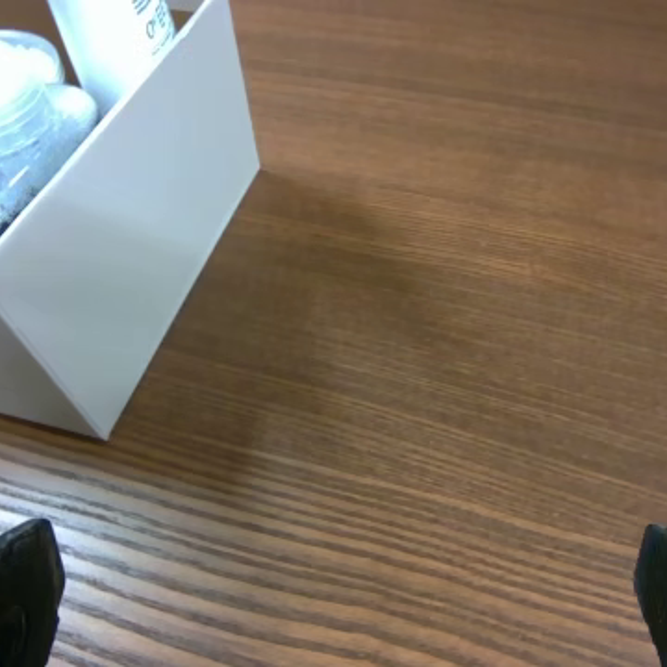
the box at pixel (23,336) approach depth from the jaw tips:
10 cm.
the bottle at pixel (2,126) approach depth from the jaw tips:
13 cm.
the bottle at pixel (2,126) left-right relation to gripper:
Left.
fingertip-to-box lateral offset:
11 cm to the left.
